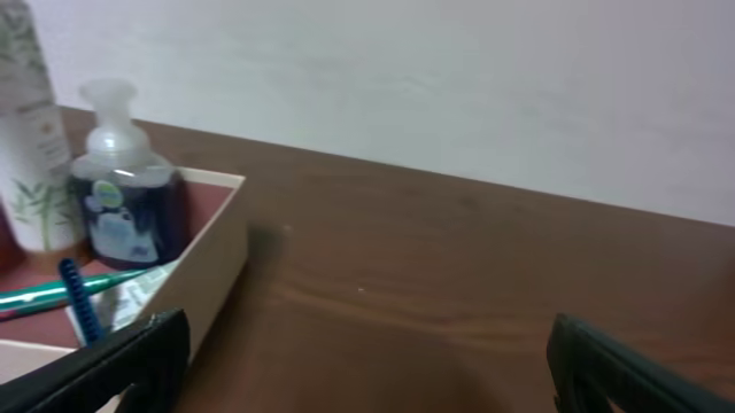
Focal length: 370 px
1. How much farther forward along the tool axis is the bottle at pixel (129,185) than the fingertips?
The forward offset of the bottle at pixel (129,185) from the gripper's fingertips along the tool axis is 18.8 cm.
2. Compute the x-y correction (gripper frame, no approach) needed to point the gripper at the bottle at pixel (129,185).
The in-plane displacement from the gripper axis to the bottle at pixel (129,185) amounts to 17.9 cm left and 3.2 cm down.
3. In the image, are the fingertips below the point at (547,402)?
No.
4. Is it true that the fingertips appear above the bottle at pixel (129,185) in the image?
No.
